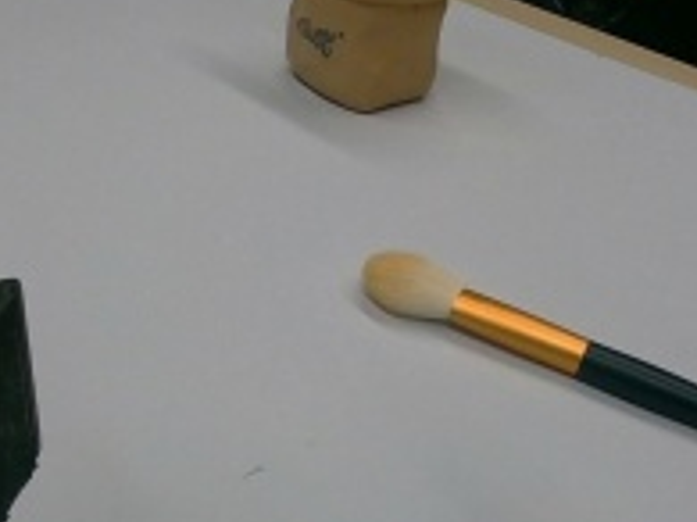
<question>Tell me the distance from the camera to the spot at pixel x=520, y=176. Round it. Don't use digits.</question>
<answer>Thirty-six centimetres</answer>
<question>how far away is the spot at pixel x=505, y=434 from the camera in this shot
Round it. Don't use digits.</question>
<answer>Twenty-three centimetres</answer>
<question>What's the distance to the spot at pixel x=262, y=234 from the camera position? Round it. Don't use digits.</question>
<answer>Thirty centimetres</answer>
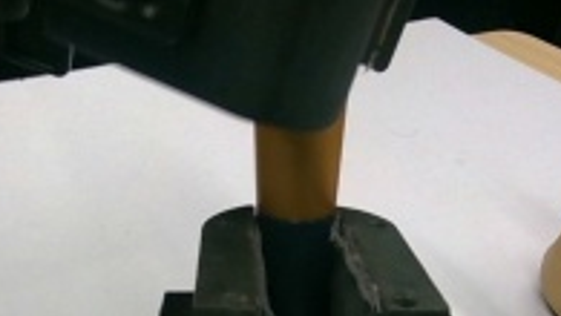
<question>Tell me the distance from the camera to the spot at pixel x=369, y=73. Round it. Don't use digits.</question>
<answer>Forty-nine centimetres</answer>
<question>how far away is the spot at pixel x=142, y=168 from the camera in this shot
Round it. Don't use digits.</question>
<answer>Thirty-six centimetres</answer>
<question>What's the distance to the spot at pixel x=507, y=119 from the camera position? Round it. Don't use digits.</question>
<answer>Forty-three centimetres</answer>
